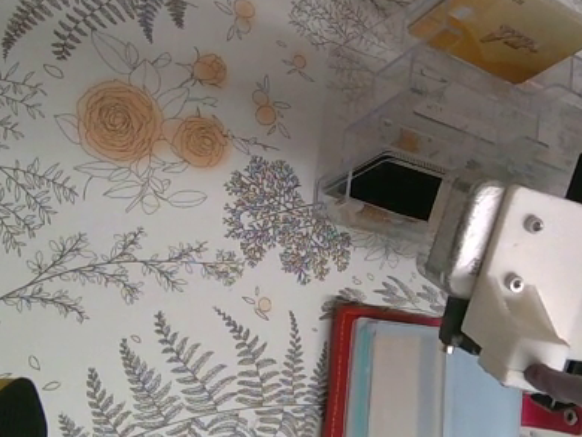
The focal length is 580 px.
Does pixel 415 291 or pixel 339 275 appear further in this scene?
pixel 415 291

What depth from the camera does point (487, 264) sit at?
0.18m

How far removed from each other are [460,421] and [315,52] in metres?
0.24

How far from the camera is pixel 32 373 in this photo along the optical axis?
9.68 inches

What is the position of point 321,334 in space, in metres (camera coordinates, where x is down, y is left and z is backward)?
(0.063, -0.017, -0.322)

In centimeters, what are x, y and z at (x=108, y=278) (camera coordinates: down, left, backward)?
(2.7, 8.2, -26.6)

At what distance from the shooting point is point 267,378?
0.30 meters

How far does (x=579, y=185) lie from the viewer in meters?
0.23

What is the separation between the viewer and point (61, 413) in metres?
0.25

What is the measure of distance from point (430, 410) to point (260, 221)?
0.15 meters

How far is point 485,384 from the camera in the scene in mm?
367

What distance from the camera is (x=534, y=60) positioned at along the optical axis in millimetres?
298

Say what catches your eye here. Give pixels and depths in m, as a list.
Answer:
- tan credit card (502, 23): 0.269 m

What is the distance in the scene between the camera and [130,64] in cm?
28.2

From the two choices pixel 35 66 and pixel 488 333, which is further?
pixel 35 66

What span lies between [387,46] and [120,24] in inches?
6.83

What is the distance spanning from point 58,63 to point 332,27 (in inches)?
6.44

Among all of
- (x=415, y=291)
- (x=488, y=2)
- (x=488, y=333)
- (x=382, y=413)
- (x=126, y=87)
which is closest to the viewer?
(x=488, y=333)
